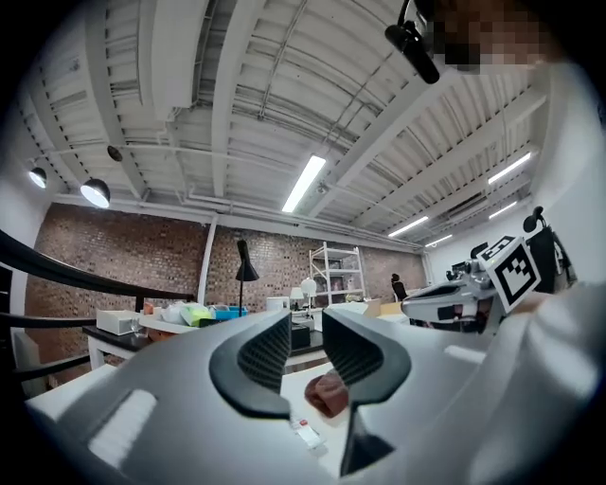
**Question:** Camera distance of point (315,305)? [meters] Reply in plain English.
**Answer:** In this image, the depth of point (315,305) is roughly 2.81 meters.

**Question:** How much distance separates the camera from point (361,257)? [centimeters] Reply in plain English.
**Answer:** In this image, the depth of point (361,257) is roughly 416 centimeters.

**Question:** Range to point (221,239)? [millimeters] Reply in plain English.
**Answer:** Along the camera's viewing axis, point (221,239) is 2600 millimeters out.

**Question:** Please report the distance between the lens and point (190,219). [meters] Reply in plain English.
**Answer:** From where the picture was taken, point (190,219) is about 2.42 meters away.

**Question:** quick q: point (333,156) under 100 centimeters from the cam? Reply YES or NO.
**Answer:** NO.

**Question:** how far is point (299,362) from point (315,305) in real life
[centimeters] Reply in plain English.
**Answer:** Taking depth into account, point (315,305) and point (299,362) are 246 centimeters apart.

